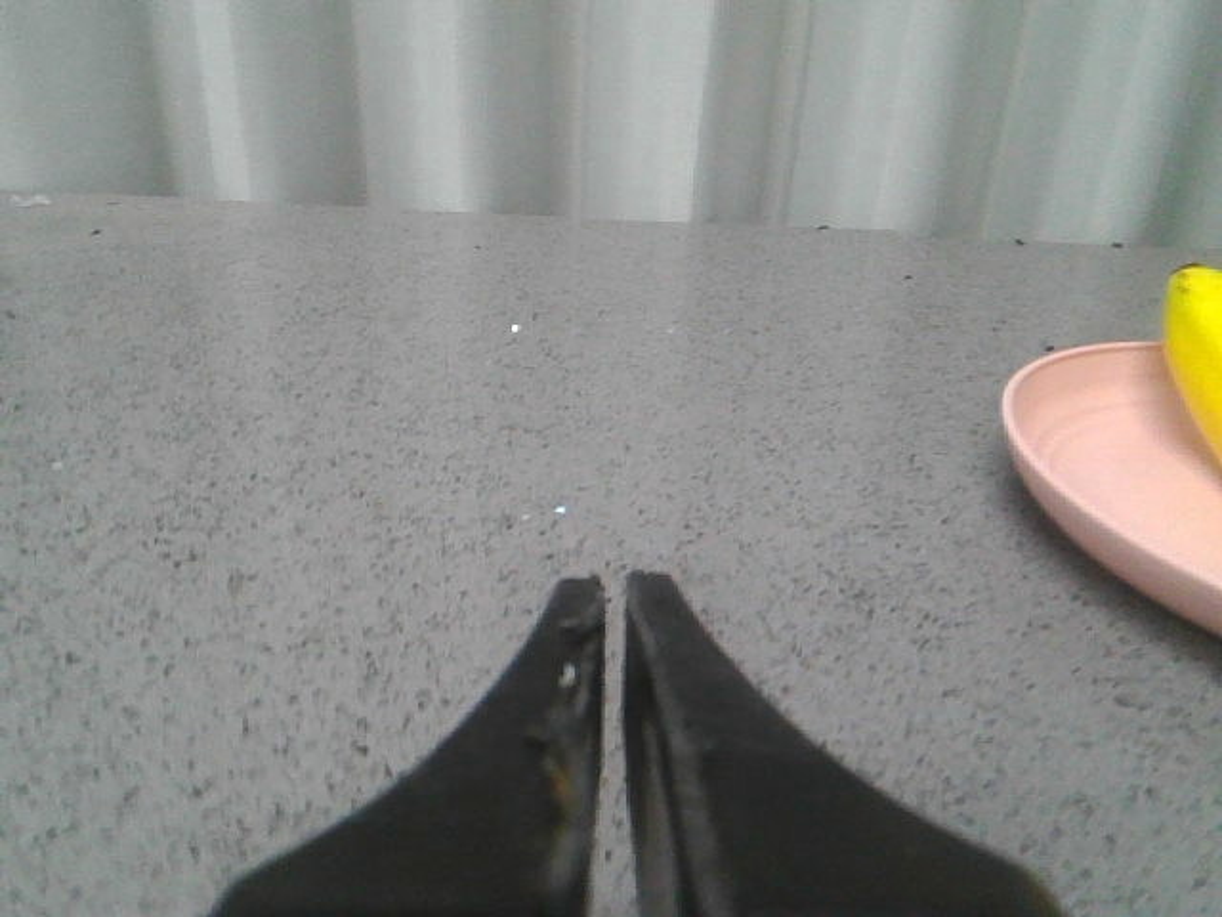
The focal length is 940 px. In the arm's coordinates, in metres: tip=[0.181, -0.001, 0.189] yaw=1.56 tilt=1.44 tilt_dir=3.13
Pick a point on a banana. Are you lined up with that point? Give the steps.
Banana: pixel (1194, 287)
Going straight down, the gripper lands: below the image
Error right in the image ~ 0.211 m
Error up in the image ~ 0.232 m
Image right, in the arm's axes = (cos(yaw), sin(yaw)) = (cos(1.56), sin(1.56)) = (0.011, 1.000)
Image up, in the arm's axes = (-sin(yaw), cos(yaw)) = (-1.000, 0.011)
Move = error right * image right + error up * image up = 0.211 * (0.011, 1.000) + 0.232 * (-1.000, 0.011) = (-0.230, 0.214) m
Target = tip + move = (0.181, -0.001) + (-0.230, 0.214) = (-0.049, 0.213) m
Length of the move = sqrt((-0.230)**2 + 0.214**2) = 0.314 m
Lined up (within 0.02 m)? 0.314 >= 0.02, so no
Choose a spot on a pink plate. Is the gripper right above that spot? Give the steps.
Pink plate: pixel (1114, 459)
Going straight down, the gripper lands: below the image
Error right in the image ~ 0.186 m
Error up in the image ~ 0.202 m
Image right, in the arm's axes = (cos(yaw), sin(yaw)) = (cos(1.56), sin(1.56)) = (0.011, 1.000)
Image up, in the arm's axes = (-sin(yaw), cos(yaw)) = (-1.000, 0.011)
Move = error right * image right + error up * image up = 0.186 * (0.011, 1.000) + 0.202 * (-1.000, 0.011) = (-0.200, 0.188) m
Target = tip + move = (0.181, -0.001) + (-0.200, 0.188) = (-0.019, 0.187) m
Length of the move = sqrt((-0.200)**2 + 0.188**2) = 0.274 m
Lined up (within 0.02 m)? 0.274 >= 0.02, so no
